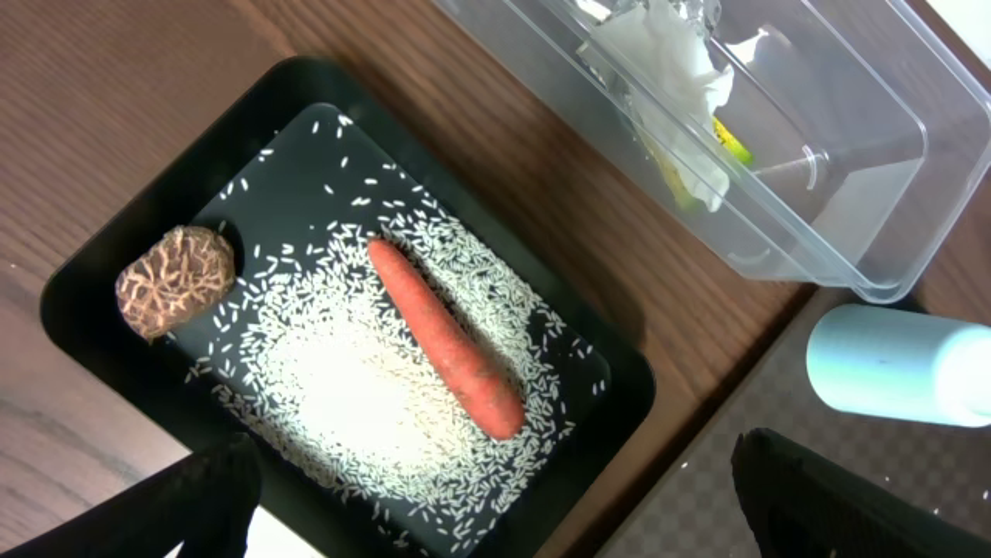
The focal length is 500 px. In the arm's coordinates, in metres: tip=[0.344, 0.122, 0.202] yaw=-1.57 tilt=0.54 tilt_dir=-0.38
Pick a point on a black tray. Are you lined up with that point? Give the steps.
Black tray: pixel (140, 369)
Spot straight below the gripper: (423, 353)
Offset right in the image ≈ -0.149 m
Offset up in the image ≈ -0.008 m
Image right, in the arm's axes = (cos(yaw), sin(yaw)) = (cos(-1.57), sin(-1.57)) = (0.001, -1.000)
Image up, in the arm's axes = (-sin(yaw), cos(yaw)) = (1.000, 0.001)
Move = offset right · image right + offset up · image up = -0.149 · (0.001, -1.000) + (-0.008) · (1.000, 0.001) = (-0.008, 0.149) m
Goal = tip + move = (0.344, 0.122) + (-0.008, 0.149) = (0.336, 0.271) m
Distance to move = √((-0.008)² + 0.149²) = 0.149 m
Lined up (within 0.02 m)? 0.149 ≥ 0.02, so no
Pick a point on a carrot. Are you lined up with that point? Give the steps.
Carrot: pixel (473, 378)
Spot straight below the gripper: (423, 353)
Offset right in the image ≈ 0.026 m
Offset up in the image ≈ -0.013 m
Image right, in the arm's axes = (cos(yaw), sin(yaw)) = (cos(-1.57), sin(-1.57)) = (0.001, -1.000)
Image up, in the arm's axes = (-sin(yaw), cos(yaw)) = (1.000, 0.001)
Move = offset right · image right + offset up · image up = 0.026 · (0.001, -1.000) + (-0.013) · (1.000, 0.001) = (-0.013, -0.026) m
Goal = tip + move = (0.344, 0.122) + (-0.013, -0.026) = (0.331, 0.096) m
Distance to move = √((-0.013)² + (-0.026)²) = 0.029 m
Lined up (within 0.02 m)? 0.029 ≥ 0.02, so no
